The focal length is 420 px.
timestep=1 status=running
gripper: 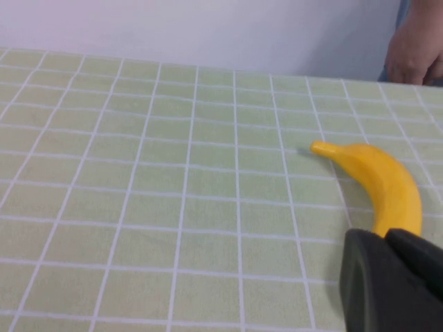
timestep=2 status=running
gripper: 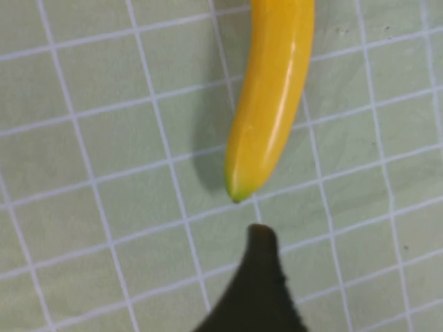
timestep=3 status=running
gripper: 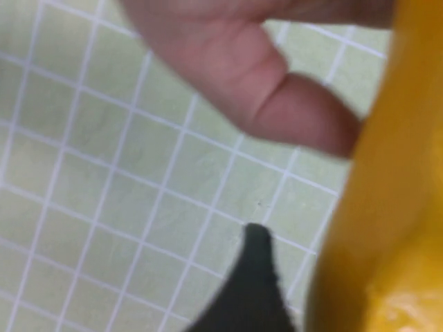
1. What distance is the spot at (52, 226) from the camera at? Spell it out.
thirteen inches
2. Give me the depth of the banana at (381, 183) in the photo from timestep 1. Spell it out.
fourteen inches
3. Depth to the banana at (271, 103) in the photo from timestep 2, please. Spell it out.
nine inches
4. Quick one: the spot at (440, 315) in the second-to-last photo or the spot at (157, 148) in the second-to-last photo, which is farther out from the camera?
the spot at (440, 315) in the second-to-last photo
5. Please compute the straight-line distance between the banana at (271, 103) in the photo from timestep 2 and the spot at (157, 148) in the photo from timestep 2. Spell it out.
three inches
